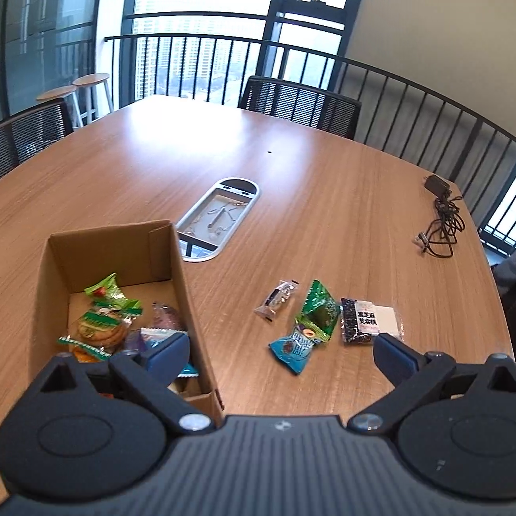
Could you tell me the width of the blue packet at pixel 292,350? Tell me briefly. 3.9 cm, roughly.
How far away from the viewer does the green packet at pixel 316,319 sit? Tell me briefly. Close to 35.5 cm.
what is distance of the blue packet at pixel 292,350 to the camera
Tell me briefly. Maybe 32.8 cm.
